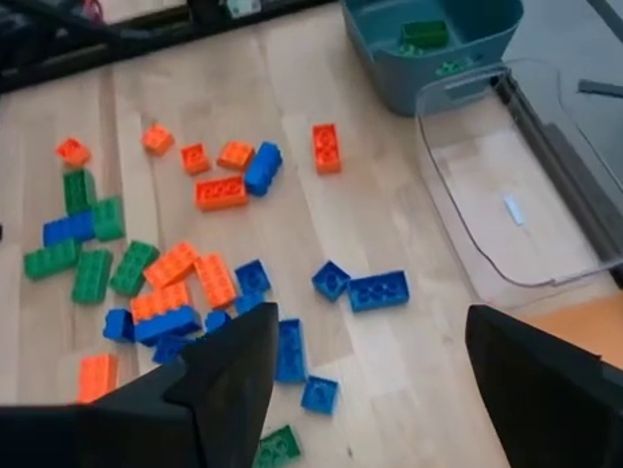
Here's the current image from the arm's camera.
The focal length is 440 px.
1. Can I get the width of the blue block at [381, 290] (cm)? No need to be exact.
4 cm
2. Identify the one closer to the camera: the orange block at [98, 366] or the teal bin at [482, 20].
The orange block
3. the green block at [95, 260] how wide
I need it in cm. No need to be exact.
4 cm
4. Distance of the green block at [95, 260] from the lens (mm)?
521 mm
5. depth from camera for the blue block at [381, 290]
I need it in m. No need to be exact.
0.48 m
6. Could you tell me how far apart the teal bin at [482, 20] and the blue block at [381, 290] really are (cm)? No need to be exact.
40 cm
